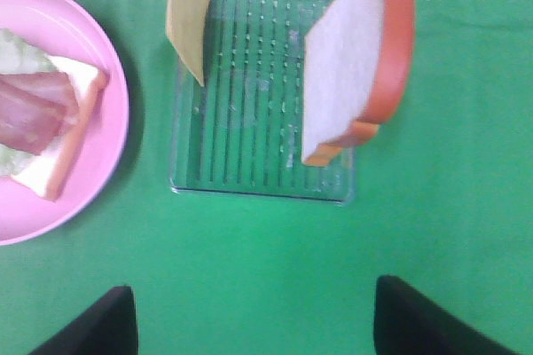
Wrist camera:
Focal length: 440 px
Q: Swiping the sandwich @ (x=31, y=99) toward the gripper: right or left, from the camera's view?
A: right
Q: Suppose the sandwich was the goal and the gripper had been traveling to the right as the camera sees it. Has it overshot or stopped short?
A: overshot
